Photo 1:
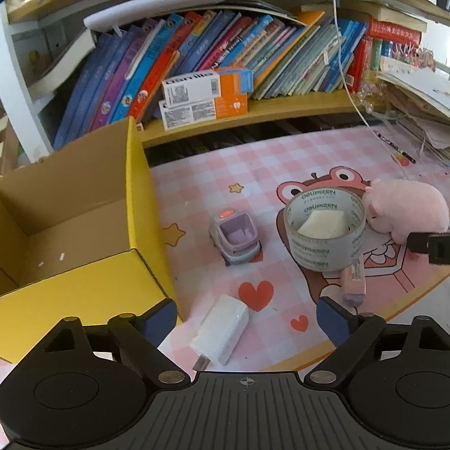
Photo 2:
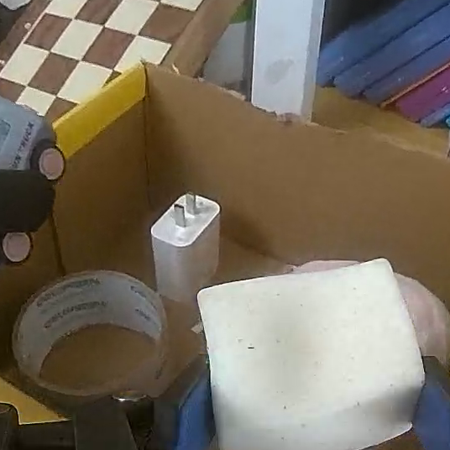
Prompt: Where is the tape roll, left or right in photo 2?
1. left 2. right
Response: 1.

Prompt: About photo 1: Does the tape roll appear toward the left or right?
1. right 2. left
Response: 1.

